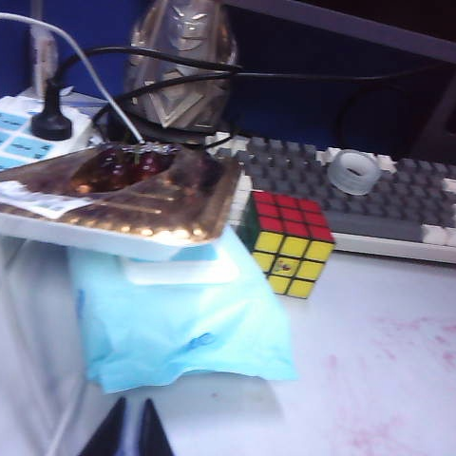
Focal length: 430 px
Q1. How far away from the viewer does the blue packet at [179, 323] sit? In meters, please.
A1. 0.228

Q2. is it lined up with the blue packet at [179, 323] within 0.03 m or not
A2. no

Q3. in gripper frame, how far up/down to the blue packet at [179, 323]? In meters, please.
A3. down by 0.075

